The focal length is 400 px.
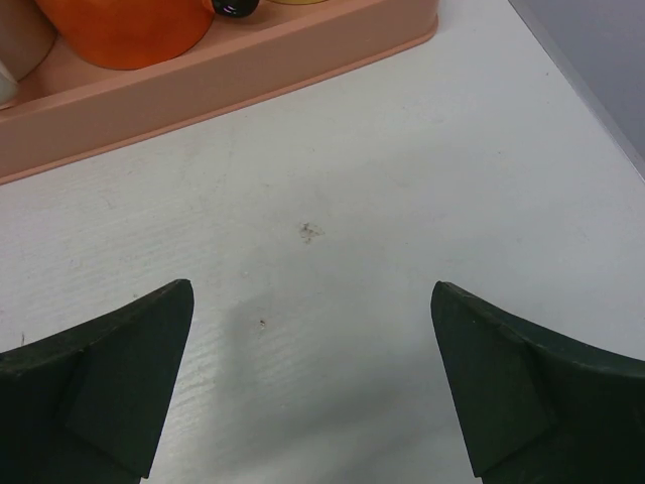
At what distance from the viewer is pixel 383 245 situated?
0.20 m

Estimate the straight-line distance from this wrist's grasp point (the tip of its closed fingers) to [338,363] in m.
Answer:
0.05

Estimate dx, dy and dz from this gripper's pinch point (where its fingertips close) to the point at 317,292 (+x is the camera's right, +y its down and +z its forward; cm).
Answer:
(0.2, 0.7, 4.5)

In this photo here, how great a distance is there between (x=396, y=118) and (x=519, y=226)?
3.54 inches

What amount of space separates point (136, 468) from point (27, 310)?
0.13m

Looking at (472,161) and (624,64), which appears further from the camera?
(624,64)

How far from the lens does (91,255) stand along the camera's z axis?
7.80 inches

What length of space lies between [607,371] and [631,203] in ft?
0.65

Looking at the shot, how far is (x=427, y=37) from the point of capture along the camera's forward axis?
9.70 inches

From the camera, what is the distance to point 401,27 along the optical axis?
9.18 inches

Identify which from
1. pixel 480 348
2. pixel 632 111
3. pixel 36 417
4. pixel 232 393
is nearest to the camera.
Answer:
pixel 36 417

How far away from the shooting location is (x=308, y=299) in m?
0.19

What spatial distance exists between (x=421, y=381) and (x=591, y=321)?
90 mm

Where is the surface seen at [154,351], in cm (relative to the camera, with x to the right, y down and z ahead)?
(-4.8, 3.2, 11.3)

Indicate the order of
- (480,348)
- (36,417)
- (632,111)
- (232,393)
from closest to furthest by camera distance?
(36,417), (480,348), (232,393), (632,111)

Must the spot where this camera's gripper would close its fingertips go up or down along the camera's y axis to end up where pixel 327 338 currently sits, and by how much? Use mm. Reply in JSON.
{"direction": "down", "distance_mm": 27}

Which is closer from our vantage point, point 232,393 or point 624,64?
point 232,393

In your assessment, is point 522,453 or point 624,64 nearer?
point 522,453

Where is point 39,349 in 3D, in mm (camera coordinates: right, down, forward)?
(-59, 23, 82)

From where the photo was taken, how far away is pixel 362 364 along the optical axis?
0.18 metres

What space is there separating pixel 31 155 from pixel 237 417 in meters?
0.17

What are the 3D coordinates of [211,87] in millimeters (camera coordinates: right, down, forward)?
(-60, -84, 216)

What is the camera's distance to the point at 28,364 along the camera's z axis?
7.2 centimetres

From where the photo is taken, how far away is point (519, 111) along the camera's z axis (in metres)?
0.23

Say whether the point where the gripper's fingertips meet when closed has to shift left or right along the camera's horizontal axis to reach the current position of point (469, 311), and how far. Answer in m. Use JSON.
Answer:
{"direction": "right", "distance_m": 0.046}

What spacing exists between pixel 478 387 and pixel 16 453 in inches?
4.06

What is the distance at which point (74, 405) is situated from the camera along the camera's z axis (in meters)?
0.08
